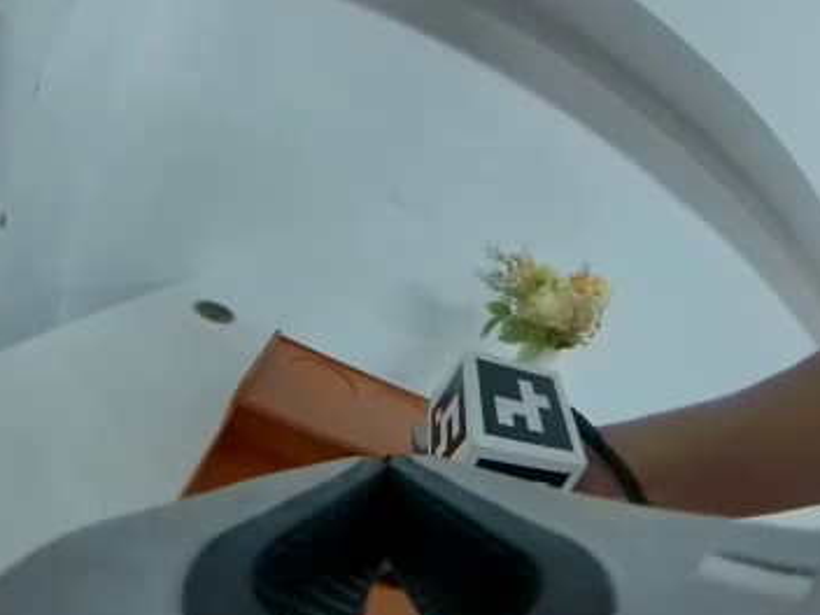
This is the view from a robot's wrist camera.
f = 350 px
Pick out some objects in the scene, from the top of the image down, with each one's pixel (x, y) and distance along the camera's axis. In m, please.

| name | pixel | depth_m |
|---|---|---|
| yellow flower bouquet | [536, 306] | 0.448 |
| white box | [495, 413] | 0.167 |

